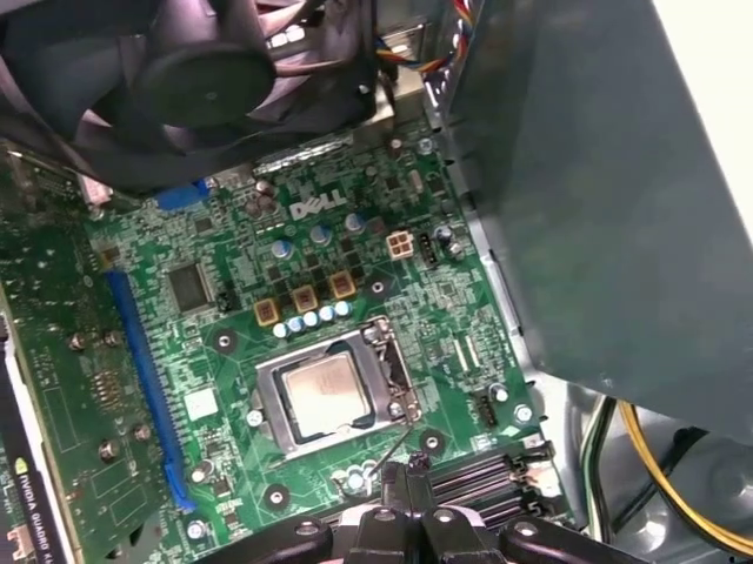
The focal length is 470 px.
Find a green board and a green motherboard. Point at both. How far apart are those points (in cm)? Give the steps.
Green board: pixel (438, 306), depth ≈ 21.6 cm
Green motherboard: pixel (318, 317), depth ≈ 21.1 cm
Difference in the image plane ≈ 5.5 cm
Depth difference = 21.6 − 21.1 = 0.5 cm
Distance = √(difference in the image plane² + depth difference²) = √(5.5² + 0.5²) = 5.5 cm
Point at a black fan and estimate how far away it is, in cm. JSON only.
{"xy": [150, 94], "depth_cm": 11.5}
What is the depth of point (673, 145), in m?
0.085
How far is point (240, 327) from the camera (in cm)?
21.6
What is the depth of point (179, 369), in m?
0.215
